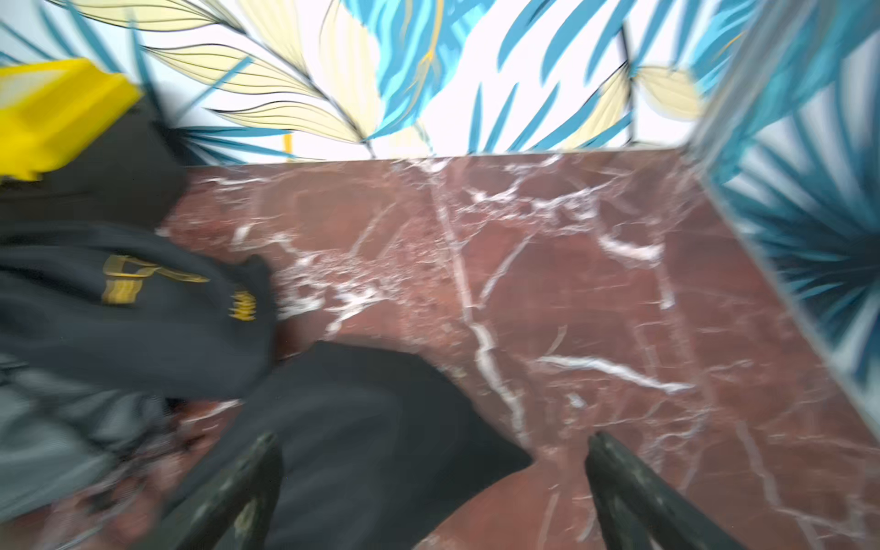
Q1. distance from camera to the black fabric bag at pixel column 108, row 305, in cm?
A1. 22.5 centimeters.

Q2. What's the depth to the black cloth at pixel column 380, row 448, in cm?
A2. 20.4 centimeters.

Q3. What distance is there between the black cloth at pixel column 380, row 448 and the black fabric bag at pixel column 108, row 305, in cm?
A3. 22.0 centimeters.

